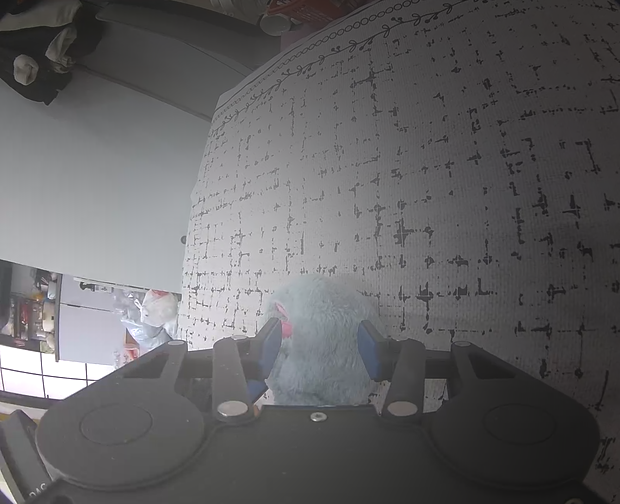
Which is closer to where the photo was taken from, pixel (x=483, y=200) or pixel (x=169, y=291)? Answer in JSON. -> {"value": "pixel (x=483, y=200)"}
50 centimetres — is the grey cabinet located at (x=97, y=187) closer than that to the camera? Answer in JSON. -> {"value": false}
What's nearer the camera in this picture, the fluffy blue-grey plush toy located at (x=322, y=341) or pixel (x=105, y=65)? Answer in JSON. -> {"value": "fluffy blue-grey plush toy located at (x=322, y=341)"}
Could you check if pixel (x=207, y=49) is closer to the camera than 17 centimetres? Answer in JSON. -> {"value": false}
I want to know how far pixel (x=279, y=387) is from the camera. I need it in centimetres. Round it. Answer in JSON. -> {"value_cm": 15}
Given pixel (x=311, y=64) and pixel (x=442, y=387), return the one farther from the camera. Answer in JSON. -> {"value": "pixel (x=311, y=64)"}
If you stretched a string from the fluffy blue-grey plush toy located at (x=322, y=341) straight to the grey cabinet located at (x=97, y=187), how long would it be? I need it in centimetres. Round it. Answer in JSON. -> {"value_cm": 130}
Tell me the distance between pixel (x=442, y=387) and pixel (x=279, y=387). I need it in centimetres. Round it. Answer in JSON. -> {"value_cm": 9}
